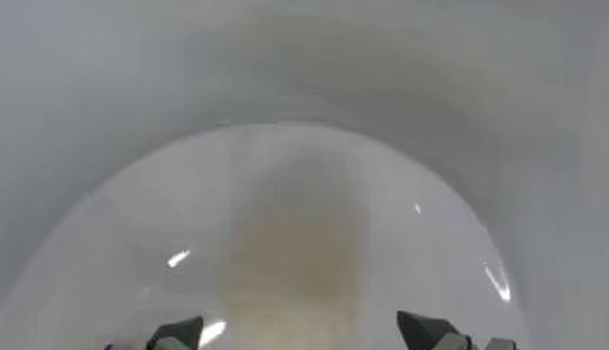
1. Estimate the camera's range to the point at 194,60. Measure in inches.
around 10.7 in
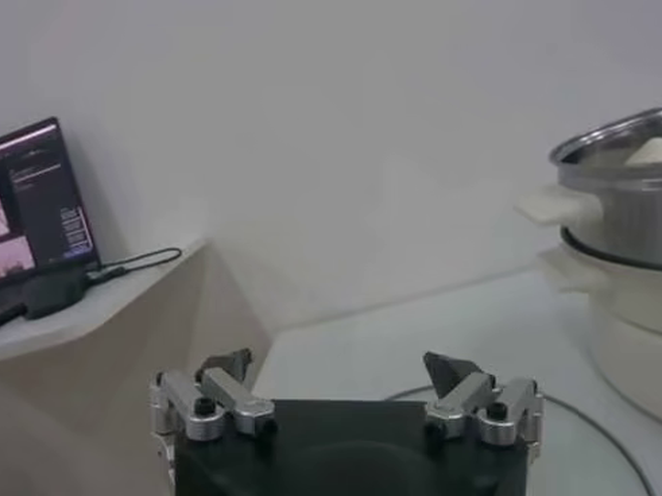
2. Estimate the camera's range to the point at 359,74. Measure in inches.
around 26.0 in
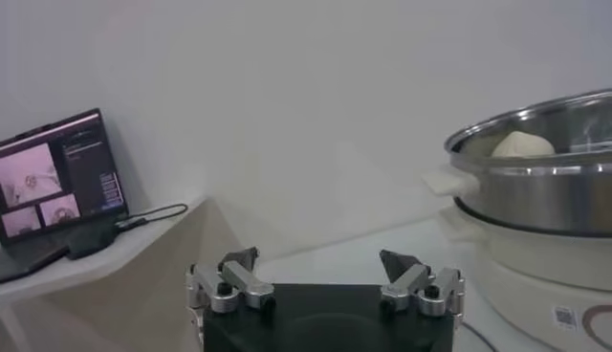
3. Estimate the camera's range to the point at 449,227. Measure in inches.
around 15.4 in
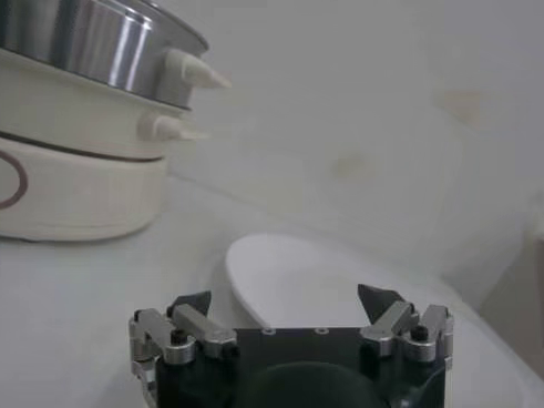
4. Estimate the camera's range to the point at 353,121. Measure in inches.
around 27.3 in
